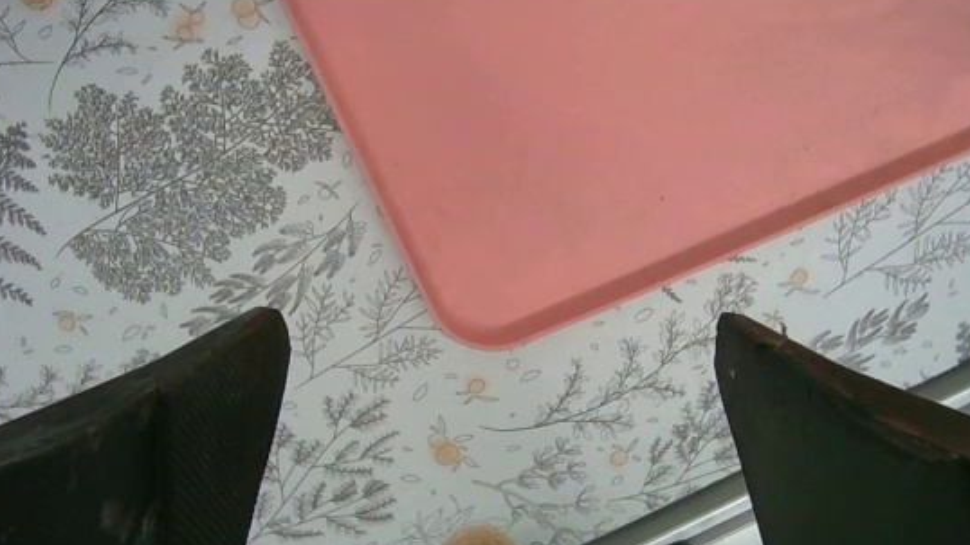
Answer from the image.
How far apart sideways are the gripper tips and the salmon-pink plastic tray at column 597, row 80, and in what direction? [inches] 1.8 inches right
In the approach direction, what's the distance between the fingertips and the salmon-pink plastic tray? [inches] Roughly 7.6 inches
